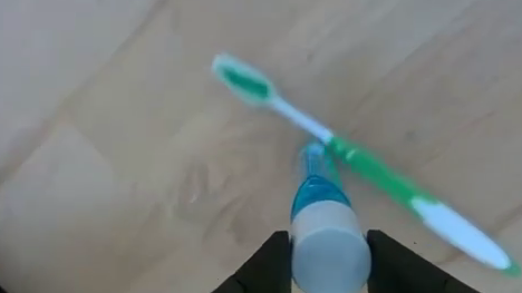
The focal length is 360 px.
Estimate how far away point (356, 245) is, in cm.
9.2
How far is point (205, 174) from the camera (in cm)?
18.6
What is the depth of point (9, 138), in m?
0.189
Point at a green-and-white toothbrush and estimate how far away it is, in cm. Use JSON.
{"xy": [379, 177], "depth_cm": 17.4}
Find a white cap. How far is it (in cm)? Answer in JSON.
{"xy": [325, 227], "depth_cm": 9.2}
